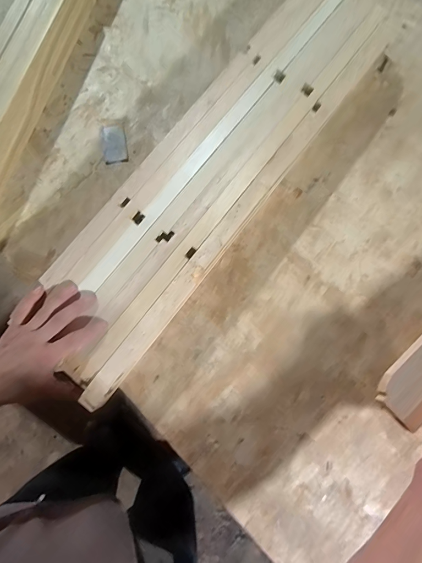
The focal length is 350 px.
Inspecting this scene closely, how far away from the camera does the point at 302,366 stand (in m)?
0.56

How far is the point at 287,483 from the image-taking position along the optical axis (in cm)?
53.0

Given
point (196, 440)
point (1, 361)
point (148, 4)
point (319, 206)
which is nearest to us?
point (1, 361)

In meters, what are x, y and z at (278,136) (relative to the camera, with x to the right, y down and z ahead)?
(0.108, -0.232, 0.559)

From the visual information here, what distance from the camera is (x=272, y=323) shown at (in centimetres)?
57.7

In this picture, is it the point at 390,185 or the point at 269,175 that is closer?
the point at 269,175

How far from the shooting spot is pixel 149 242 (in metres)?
0.52

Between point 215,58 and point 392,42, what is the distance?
0.36 meters

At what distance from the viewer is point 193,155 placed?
21.67 inches

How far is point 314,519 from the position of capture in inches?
20.49

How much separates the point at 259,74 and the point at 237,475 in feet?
2.12

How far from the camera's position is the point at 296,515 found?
0.52 meters

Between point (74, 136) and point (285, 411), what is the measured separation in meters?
0.61

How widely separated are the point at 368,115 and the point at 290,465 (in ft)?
2.11

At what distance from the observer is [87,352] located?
0.49m

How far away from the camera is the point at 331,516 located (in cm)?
52.3

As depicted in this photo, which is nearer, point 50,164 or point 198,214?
point 198,214

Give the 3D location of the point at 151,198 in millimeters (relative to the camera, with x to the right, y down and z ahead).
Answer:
(-92, -128, 536)

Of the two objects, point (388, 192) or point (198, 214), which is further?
point (388, 192)

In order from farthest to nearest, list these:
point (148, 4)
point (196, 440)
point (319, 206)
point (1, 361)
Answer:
point (148, 4) > point (319, 206) > point (196, 440) > point (1, 361)

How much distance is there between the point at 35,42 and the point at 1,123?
156 millimetres

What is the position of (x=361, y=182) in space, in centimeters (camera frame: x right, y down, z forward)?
(27.4, -18.0, 63.2)

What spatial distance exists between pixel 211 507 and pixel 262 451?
99.7 centimetres
